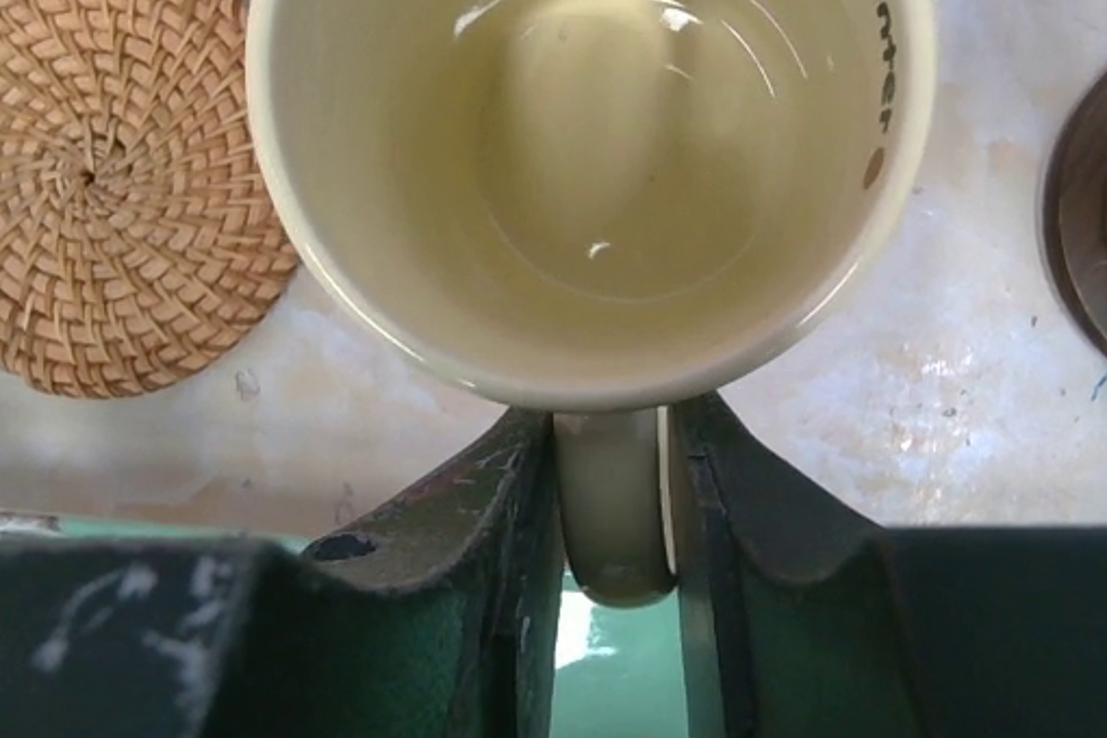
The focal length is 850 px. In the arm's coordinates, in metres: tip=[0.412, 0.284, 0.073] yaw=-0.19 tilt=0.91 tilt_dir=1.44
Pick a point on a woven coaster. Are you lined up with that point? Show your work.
Woven coaster: at (92, 172)
Where the gripper would land, going straight down: (623, 400)
Offset right in the picture ≈ -0.130 m
Offset up in the picture ≈ 0.048 m
Picture right, in the arm's axes = (cos(yaw), sin(yaw)) = (cos(-0.19), sin(-0.19)) = (0.982, -0.189)
Picture up, in the arm's axes = (-sin(yaw), cos(yaw)) = (0.189, 0.982)
Move = offset right × picture right + offset up × picture up = -0.130 × (0.982, -0.189) + 0.048 × (0.189, 0.982) = (-0.119, 0.072) m
Goal = tip + move = (0.412, 0.284) + (-0.119, 0.072) = (0.293, 0.356) m
Length of the move = √((-0.119)² + 0.072²) = 0.139 m
Lined up (within 0.02 m)? 0.139 ≥ 0.02, so no
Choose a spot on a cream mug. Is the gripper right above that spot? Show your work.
Cream mug: at (591, 61)
Where the gripper would land, going straight down: (623, 400)
Offset right in the picture ≈ -0.005 m
Offset up in the picture ≈ 0.056 m
Picture right, in the arm's axes = (cos(yaw), sin(yaw)) = (cos(-0.19), sin(-0.19)) = (0.982, -0.189)
Picture up, in the arm's axes = (-sin(yaw), cos(yaw)) = (0.189, 0.982)
Move = offset right × picture right + offset up × picture up = -0.005 × (0.982, -0.189) + 0.056 × (0.189, 0.982) = (0.006, 0.056) m
Goal = tip + move = (0.412, 0.284) + (0.006, 0.056) = (0.418, 0.340) m
Length of the move = √(0.006² + 0.056²) = 0.056 m
Lined up (within 0.02 m)? 0.056 ≥ 0.02, so no
